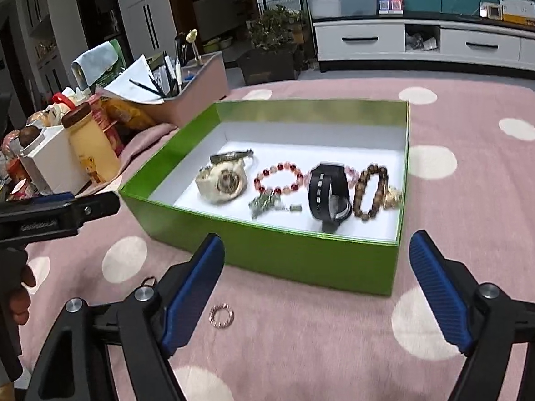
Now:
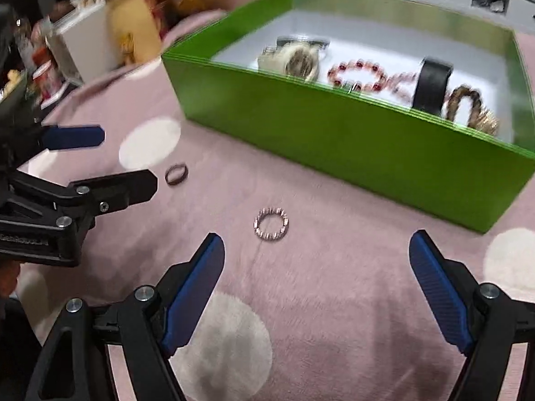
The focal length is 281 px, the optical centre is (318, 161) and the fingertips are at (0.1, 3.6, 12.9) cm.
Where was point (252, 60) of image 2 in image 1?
[191, 181]
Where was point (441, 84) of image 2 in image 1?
[329, 190]
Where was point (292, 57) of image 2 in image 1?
[220, 177]
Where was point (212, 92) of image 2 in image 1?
[161, 221]
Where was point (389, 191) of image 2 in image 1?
[306, 279]
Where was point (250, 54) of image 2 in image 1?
[190, 175]
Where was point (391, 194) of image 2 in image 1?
[308, 280]
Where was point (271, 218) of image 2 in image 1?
[221, 311]
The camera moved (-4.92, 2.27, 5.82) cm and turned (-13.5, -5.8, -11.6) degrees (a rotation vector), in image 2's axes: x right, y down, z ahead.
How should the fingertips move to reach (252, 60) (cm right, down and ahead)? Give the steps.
In image 1: (191, 181)
Lens distortion: too large to triangulate
Estimated depth ≈ 30.6 cm
Right of the camera ≈ -7.8 cm
Down from the camera ≈ -11.7 cm
Offset = (right, down, depth) − fingertips = (-7.8, -11.7, 30.6) − (0.1, 3.6, 12.9) = (-7.9, -15.3, 17.7) cm
Between the fingers? no
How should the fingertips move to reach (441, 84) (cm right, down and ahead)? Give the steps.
In image 1: (329, 190)
Lens distortion: too large to triangulate
Estimated depth ≈ 16.8 cm
Right of the camera ≈ 8.1 cm
Down from the camera ≈ -5.0 cm
Offset = (right, down, depth) − fingertips = (8.1, -5.0, 16.8) − (0.1, 3.6, 12.9) = (8.0, -8.6, 3.9) cm
Between the fingers? no
